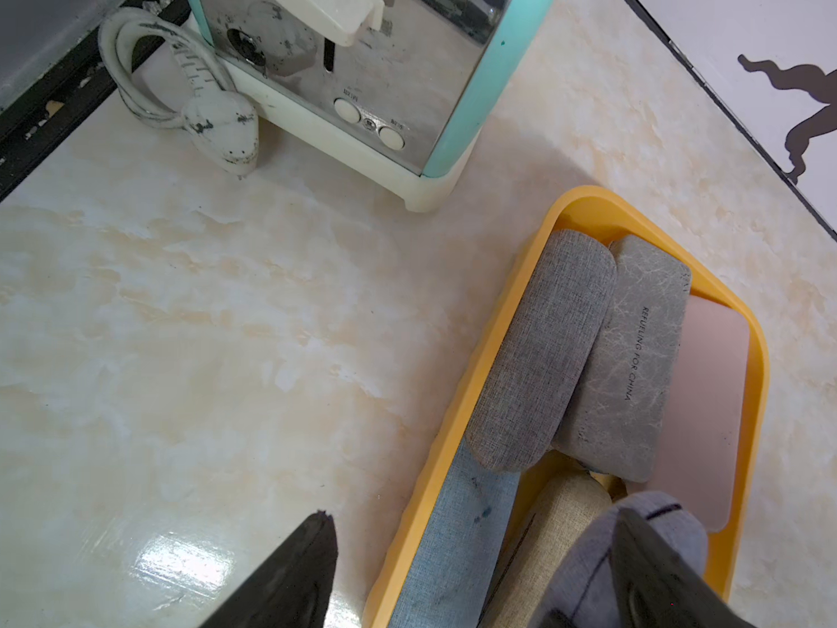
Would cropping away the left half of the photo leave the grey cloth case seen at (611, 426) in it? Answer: yes
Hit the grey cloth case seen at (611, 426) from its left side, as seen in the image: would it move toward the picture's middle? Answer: no
